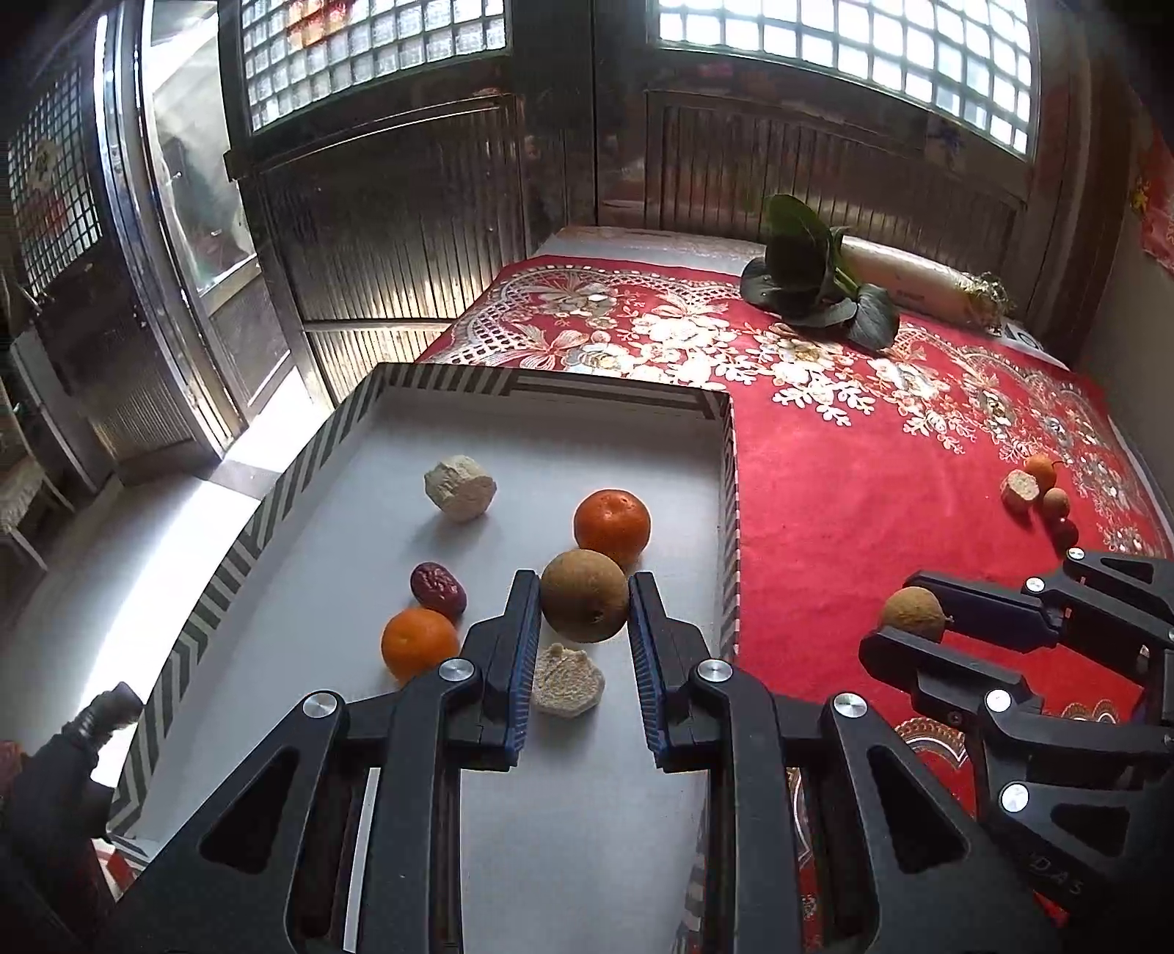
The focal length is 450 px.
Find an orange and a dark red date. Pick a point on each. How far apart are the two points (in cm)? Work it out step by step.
Orange: pixel (611, 519), depth: about 18.8 cm
Dark red date: pixel (439, 589), depth: about 17.8 cm
Offset across the image: about 7.7 cm
Depth offset = 18.8 - 17.8 = 1.0 cm
Straight-line distance = sqrt(offset across the image^2 + depth offset^2) = sqrt(7.7^2 + 1.0^2) = 7.8 cm
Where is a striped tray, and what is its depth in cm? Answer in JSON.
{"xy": [249, 529], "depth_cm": 17.8}
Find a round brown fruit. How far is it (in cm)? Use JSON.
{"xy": [585, 595], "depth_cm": 10.8}
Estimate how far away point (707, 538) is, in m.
0.212
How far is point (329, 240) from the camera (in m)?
0.739
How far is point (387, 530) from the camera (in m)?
0.219
